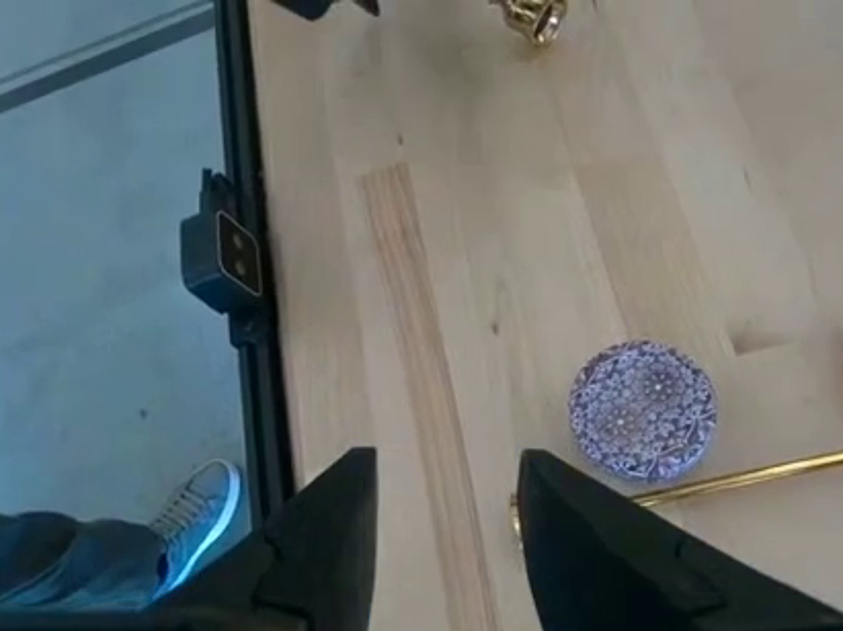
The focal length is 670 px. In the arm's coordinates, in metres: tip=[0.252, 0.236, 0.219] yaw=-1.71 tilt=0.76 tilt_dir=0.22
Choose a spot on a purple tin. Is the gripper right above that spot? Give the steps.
Purple tin: pixel (645, 392)
Going straight down, the gripper lands at: (569, 559)
Error right in the picture ~ 0.042 m
Error up in the picture ~ 0.069 m
Picture right, in the arm's axes = (cos(yaw), sin(yaw)) = (cos(-1.71), sin(-1.71)) = (-0.139, -0.990)
Picture up, in the arm's axes = (-sin(yaw), cos(yaw)) = (0.990, -0.139)
Move = error right * picture right + error up * picture up = 0.042 * (-0.139, -0.990) + 0.069 * (0.990, -0.139) = (0.062, -0.051) m
Goal = tip + move = (0.252, 0.236) + (0.062, -0.051) = (0.314, 0.185) m
Length of the move = sqrt(0.062**2 + (-0.051)**2) = 0.080 m
Lined up (within 0.02 m)? 0.080 >= 0.02, so no
